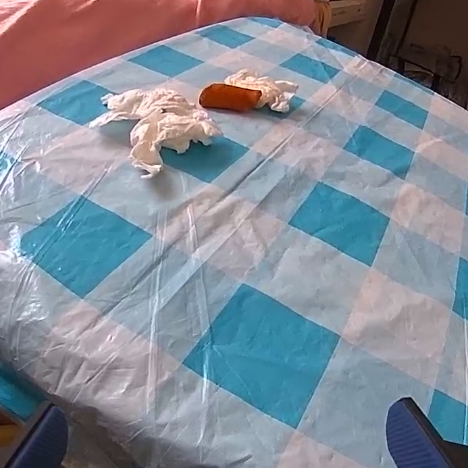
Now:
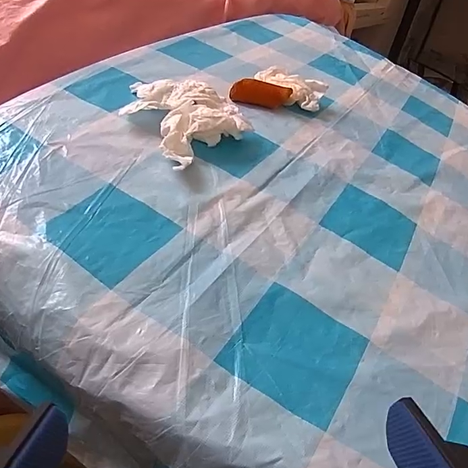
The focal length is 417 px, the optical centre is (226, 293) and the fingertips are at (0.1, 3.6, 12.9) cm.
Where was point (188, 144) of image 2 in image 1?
[157, 153]
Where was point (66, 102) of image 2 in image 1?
[39, 118]
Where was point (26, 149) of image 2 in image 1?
[1, 166]
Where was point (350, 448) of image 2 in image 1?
[322, 444]
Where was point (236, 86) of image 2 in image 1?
[205, 91]
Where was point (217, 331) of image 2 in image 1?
[186, 334]
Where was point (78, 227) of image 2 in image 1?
[51, 240]
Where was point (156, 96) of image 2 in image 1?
[126, 107]
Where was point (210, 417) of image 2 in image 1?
[179, 418]
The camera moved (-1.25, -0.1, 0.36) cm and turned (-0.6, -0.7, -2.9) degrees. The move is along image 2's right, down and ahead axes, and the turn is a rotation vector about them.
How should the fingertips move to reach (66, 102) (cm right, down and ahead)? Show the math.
Match in image 1: (39, 118)
Lens distortion: too large to triangulate
Depth by eye ≈ 26.8 cm
Right of the camera ≈ -11.8 cm
Down from the camera ≈ -14.1 cm
From the fingertips = (right, down, depth) - fingertips = (-11.8, -14.1, 26.8) - (0.1, 3.6, 12.9) = (-11.9, -17.7, 13.9) cm
Between the fingers? no
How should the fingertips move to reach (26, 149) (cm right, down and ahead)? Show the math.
Match in image 1: (1, 166)
Lens distortion: too large to triangulate
Depth by eye ≈ 23.1 cm
Right of the camera ≈ -12.6 cm
Down from the camera ≈ -9.1 cm
From the fingertips = (right, down, depth) - fingertips = (-12.6, -9.1, 23.1) - (0.1, 3.6, 12.9) = (-12.7, -12.7, 10.2) cm
Between the fingers? no
